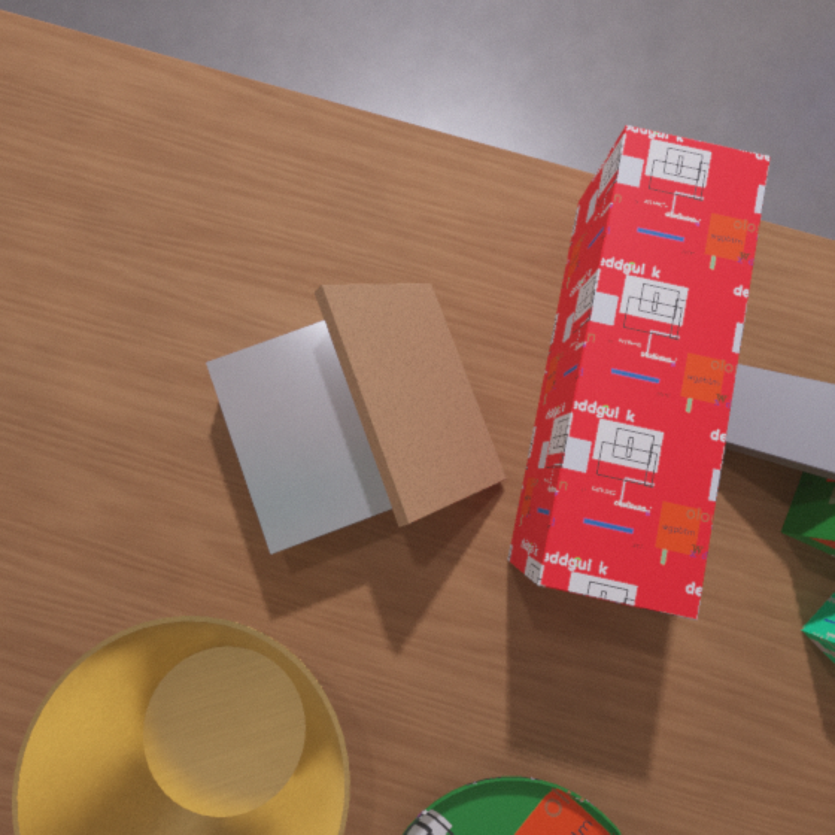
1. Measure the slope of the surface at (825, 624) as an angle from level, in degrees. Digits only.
90
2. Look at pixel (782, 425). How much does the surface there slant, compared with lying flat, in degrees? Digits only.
33
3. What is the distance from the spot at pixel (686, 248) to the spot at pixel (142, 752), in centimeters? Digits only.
41
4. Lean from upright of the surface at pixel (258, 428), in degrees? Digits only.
90
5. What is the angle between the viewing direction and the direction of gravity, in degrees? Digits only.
6
